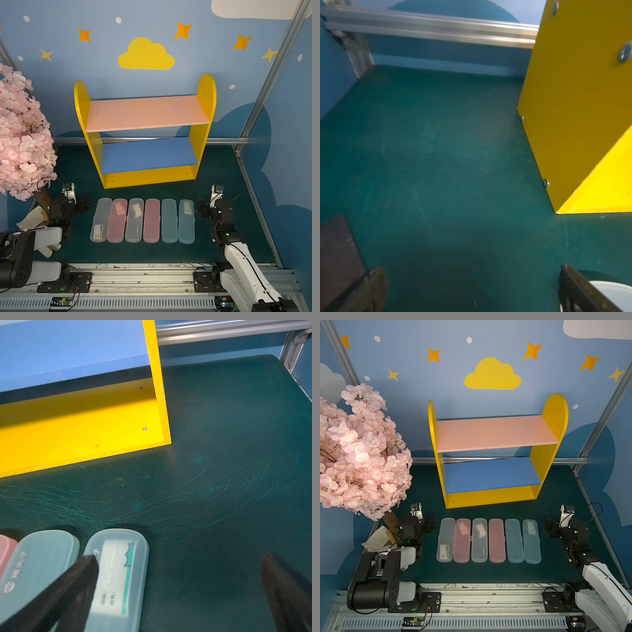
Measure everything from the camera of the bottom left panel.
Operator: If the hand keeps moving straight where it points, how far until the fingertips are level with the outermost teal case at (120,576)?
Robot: 0.060 m along the approach axis.
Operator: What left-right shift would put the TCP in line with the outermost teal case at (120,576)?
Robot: Roughly 0.062 m to the left.
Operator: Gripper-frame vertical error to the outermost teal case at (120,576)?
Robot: Just 0.101 m down.
